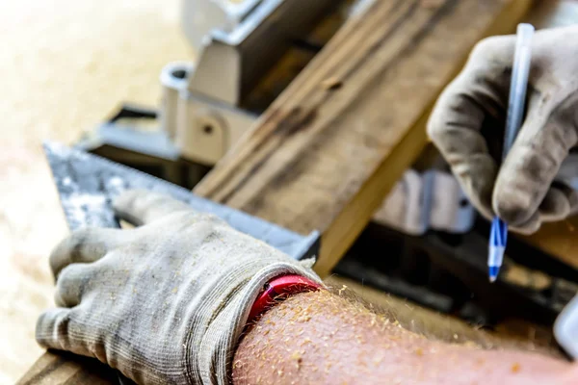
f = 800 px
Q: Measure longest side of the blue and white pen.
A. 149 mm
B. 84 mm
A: A. 149 mm
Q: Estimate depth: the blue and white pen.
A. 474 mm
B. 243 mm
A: A. 474 mm
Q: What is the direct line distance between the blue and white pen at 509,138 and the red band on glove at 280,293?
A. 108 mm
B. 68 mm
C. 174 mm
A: C. 174 mm
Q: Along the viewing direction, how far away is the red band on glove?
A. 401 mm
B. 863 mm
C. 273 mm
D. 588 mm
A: A. 401 mm
